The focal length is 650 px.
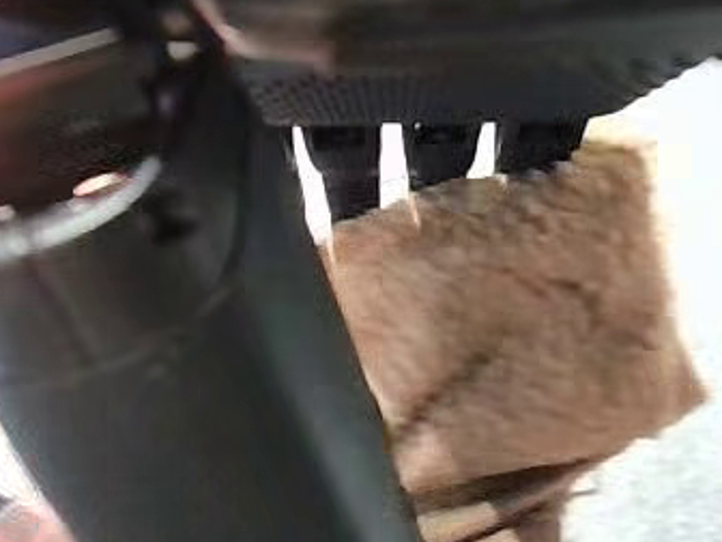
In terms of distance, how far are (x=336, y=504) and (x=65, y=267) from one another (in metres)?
0.038

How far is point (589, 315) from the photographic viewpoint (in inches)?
3.96

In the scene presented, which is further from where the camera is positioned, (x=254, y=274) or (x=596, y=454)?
(x=596, y=454)

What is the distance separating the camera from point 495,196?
0.101 metres

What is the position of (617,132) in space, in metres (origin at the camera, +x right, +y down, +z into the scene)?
(0.042, -0.022, 0.105)

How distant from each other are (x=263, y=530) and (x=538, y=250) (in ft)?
0.194

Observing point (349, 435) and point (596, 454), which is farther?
point (596, 454)

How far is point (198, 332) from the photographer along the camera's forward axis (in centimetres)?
5.5

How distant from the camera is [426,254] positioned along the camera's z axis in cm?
10.1

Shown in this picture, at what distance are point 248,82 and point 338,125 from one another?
0.027 m

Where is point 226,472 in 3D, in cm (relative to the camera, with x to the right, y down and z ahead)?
(-1.3, 1.9, 6.2)

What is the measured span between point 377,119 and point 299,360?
0.036 m

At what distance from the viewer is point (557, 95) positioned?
72mm

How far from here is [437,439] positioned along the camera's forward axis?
97 millimetres

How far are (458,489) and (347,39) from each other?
0.071 metres

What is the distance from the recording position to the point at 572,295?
0.101 meters

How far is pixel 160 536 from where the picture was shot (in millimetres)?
66

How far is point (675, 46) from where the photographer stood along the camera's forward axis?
0.057 metres

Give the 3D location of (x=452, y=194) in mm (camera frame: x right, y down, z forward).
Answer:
(14, -12, 102)
